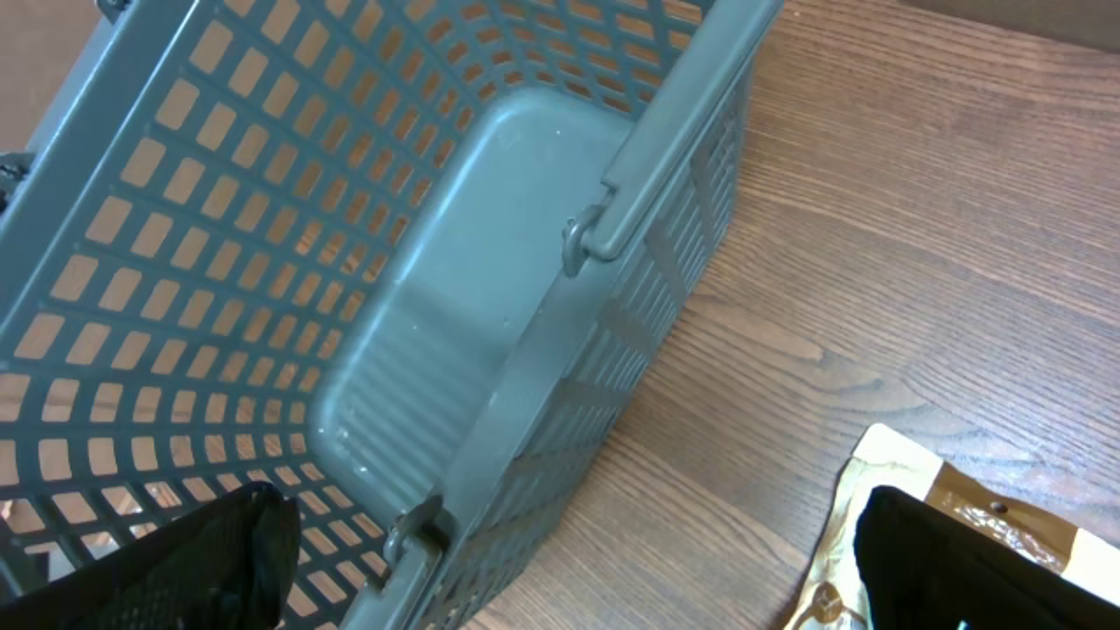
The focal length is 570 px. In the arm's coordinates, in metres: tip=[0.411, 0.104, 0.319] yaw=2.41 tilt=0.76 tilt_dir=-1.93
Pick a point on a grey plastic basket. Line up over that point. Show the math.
Grey plastic basket: pixel (368, 217)
Where the gripper would land: (706, 471)
Error right in the image ≈ -0.238 m
Error up in the image ≈ 0.184 m
Image right, in the arm's axes = (cos(yaw), sin(yaw)) = (cos(2.41), sin(2.41)) = (-0.744, 0.668)
Image up, in the arm's axes = (-sin(yaw), cos(yaw)) = (-0.668, -0.744)
Move = error right × image right + error up × image up = -0.238 × (-0.744, 0.668) + 0.184 × (-0.668, -0.744) = (0.054, -0.296) m
Target = tip + move = (0.411, 0.104) + (0.054, -0.296) = (0.465, -0.192) m
Length of the move = √(0.054² + (-0.296)²) = 0.301 m
Lined up already (within 0.02 m)? 0.301 ≥ 0.02, so no
